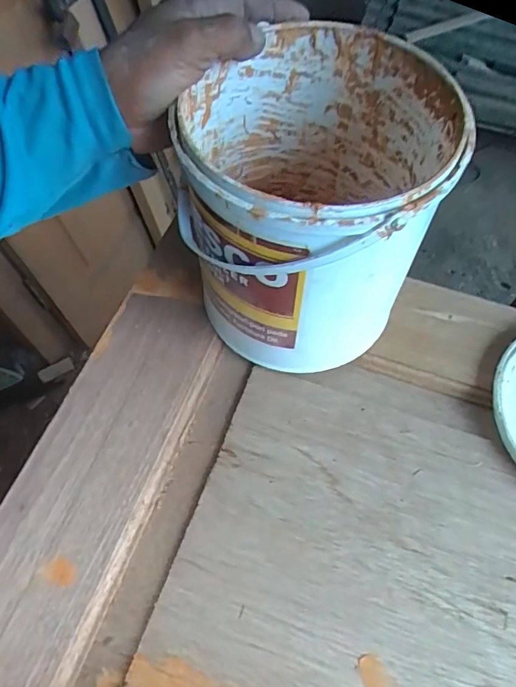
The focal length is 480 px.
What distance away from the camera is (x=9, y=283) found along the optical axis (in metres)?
1.183

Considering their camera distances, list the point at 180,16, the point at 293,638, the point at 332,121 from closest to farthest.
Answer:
the point at 180,16, the point at 293,638, the point at 332,121

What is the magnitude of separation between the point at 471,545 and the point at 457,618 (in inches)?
2.00

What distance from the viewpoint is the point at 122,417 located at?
0.399 meters

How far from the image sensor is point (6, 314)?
1.231 m

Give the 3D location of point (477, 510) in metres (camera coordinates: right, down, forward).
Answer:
(0.169, 0.128, 0.370)

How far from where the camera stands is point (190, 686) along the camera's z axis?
31.7cm

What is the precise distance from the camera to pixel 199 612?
338 mm

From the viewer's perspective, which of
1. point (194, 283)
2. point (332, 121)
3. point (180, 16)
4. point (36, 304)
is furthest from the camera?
point (36, 304)

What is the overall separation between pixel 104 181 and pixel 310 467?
0.865 ft

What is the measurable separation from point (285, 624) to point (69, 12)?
3.699 feet

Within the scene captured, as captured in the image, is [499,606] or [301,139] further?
[301,139]

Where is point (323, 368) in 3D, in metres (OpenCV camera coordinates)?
(0.057, 0.021, 0.419)

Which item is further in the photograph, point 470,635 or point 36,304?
point 36,304

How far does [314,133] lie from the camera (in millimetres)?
418

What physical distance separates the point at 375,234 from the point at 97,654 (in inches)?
13.05

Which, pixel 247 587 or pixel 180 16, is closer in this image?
pixel 180 16

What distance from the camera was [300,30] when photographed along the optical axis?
349 mm

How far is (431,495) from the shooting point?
1.232 ft

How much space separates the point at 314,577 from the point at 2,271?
1.092m

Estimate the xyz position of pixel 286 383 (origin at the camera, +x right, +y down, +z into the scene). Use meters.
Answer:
(0.025, 0.035, 0.416)

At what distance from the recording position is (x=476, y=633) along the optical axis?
1.090ft

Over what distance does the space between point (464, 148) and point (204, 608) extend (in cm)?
34.4
